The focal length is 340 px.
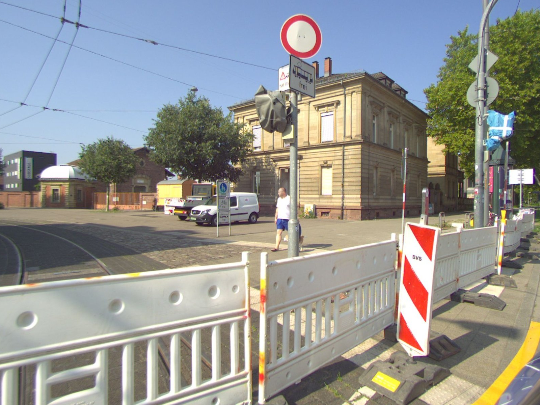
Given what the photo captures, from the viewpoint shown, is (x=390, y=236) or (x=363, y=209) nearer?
(x=390, y=236)

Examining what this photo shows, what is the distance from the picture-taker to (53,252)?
28.0 ft

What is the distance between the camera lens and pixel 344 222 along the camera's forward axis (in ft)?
64.0

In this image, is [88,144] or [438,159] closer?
[88,144]

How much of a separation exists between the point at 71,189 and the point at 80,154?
35.2 ft

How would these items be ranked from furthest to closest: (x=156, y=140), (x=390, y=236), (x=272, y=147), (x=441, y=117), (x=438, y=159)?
(x=438, y=159) → (x=441, y=117) → (x=272, y=147) → (x=156, y=140) → (x=390, y=236)

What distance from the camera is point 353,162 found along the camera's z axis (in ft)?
77.2

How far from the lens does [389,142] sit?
26974 mm

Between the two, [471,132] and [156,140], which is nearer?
[156,140]

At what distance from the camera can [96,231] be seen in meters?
14.4

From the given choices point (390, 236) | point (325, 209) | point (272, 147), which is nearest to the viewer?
point (390, 236)

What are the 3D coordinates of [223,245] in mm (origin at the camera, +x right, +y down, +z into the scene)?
(-1373, 1229, 10025)

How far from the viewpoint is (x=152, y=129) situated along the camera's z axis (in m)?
23.6

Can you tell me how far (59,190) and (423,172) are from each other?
40.4m

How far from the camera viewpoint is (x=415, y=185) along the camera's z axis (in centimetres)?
3182

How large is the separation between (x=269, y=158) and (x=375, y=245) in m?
19.0

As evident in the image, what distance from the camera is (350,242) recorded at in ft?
35.9

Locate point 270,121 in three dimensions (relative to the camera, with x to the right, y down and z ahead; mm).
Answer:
(13, -1065, 4577)

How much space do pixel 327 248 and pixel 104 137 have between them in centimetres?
2777

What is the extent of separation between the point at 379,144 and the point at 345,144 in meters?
3.02

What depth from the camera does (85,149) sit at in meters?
31.6

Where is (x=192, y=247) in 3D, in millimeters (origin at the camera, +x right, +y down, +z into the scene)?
(-2210, 1241, 9554)

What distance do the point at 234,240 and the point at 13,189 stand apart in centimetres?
4123
